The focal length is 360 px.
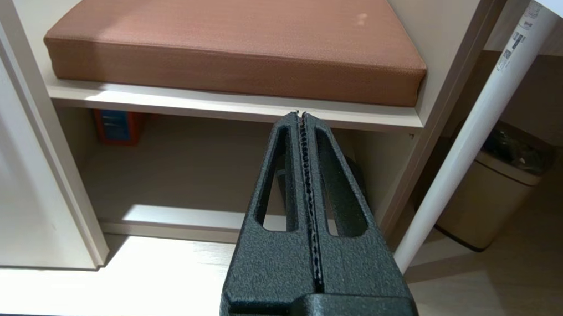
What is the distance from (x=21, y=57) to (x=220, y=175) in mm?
590

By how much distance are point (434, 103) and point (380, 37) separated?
17.8cm

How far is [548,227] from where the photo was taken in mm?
1069

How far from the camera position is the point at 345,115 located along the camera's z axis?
662 mm

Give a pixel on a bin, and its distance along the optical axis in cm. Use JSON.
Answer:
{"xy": [496, 186], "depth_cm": 85.1}

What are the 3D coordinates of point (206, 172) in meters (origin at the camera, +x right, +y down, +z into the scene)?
(-0.214, 0.041, 1.010)

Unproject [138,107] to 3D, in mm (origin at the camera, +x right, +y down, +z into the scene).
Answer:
(-261, -93, 635)

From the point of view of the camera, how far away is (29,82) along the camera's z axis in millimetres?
511

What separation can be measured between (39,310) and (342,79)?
0.796m

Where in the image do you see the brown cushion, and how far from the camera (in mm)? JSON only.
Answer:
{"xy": [235, 26], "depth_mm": 675}

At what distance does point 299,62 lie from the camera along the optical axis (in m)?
0.633

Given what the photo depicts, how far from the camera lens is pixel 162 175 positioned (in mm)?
981

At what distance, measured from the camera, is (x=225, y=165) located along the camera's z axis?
1.035 metres

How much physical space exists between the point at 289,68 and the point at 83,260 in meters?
0.636

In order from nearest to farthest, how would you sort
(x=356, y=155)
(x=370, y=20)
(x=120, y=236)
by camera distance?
(x=370, y=20), (x=120, y=236), (x=356, y=155)

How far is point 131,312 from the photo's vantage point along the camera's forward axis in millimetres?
776

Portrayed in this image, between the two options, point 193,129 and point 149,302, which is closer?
point 149,302

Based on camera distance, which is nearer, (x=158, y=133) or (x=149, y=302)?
(x=149, y=302)

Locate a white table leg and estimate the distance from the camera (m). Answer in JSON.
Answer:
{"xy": [462, 147], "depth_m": 0.590}

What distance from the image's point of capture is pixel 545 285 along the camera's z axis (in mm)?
939
